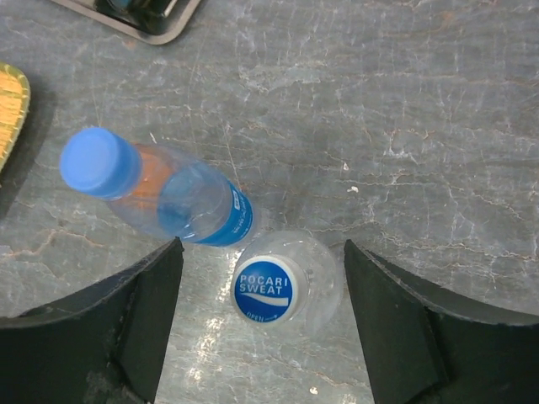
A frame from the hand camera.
**Where's the cap seen at (99, 163) relative to the claw, left or right?**
Left, as far as I can tell.

**How far does the hand have to reach forward to get level with the cap seen at (99, 163)?**
Estimated 31 mm.

**do i go right to grab the blue-tinted bottle?**
No.

**how much further does the gripper need to advance to be level with the blue-tinted bottle**
It's 47 mm.

